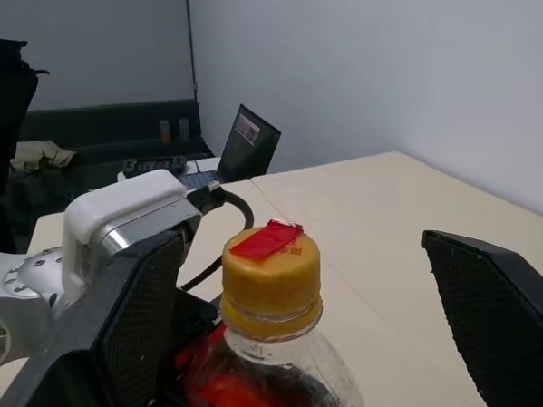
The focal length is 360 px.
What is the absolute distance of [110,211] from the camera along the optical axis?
13.0cm

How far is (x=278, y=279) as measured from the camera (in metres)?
0.09

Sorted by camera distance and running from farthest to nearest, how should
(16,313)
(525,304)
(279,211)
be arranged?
(279,211) → (16,313) → (525,304)

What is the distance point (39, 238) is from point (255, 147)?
1.730 feet

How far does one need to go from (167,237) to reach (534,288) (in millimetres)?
80

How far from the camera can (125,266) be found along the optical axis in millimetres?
73

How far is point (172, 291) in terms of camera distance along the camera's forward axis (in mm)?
92

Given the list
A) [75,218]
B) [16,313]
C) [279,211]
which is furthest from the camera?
[279,211]

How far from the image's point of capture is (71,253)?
147 mm

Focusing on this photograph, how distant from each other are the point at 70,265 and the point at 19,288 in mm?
84

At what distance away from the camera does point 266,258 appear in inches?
3.64

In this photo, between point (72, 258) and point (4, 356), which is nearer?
point (72, 258)

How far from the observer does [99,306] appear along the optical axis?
6.3 centimetres

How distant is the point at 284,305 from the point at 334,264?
38.8cm

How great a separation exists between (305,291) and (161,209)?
0.07 metres

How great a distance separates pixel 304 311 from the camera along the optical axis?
0.10m

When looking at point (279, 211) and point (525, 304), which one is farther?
point (279, 211)

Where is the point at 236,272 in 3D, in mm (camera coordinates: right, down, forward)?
(-9, 18, 91)

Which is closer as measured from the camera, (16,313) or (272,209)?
(16,313)

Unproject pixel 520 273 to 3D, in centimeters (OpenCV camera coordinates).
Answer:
(5.0, 1.4, 7.0)

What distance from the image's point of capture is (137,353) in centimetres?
6.8

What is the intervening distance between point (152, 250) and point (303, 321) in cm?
4.5

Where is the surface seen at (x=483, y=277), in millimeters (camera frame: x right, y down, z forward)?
(45, 16, 75)
